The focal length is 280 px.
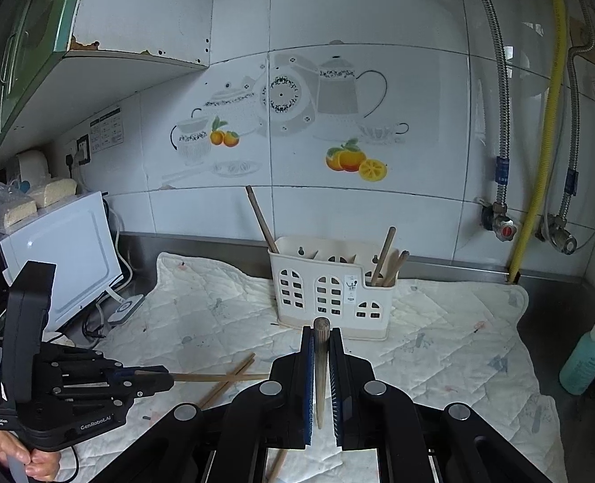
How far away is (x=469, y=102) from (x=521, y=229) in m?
0.233

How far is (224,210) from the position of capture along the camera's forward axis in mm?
537

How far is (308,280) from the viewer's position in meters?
0.404

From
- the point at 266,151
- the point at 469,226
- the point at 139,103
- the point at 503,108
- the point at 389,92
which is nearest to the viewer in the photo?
the point at 503,108

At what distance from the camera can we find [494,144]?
13.15 inches

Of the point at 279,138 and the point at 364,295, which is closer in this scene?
the point at 364,295

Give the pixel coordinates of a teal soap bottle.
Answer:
(590, 355)

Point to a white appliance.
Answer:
[64, 248]

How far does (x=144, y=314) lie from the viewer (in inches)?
19.40

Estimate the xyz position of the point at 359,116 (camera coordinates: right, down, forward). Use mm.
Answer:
(94, -199, 395)

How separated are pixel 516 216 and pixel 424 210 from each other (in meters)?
0.171

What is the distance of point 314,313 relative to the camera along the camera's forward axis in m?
0.428

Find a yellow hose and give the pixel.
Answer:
(547, 142)

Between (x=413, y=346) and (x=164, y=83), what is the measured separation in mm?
702

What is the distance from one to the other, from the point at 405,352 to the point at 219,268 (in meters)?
0.385

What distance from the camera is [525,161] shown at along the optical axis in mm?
319

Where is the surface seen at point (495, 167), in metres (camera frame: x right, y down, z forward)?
(0.313, -0.128, 0.346)

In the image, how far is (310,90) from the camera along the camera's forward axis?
0.402 meters

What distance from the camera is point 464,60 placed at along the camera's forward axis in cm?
30.0

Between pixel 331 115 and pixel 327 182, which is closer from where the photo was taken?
pixel 331 115
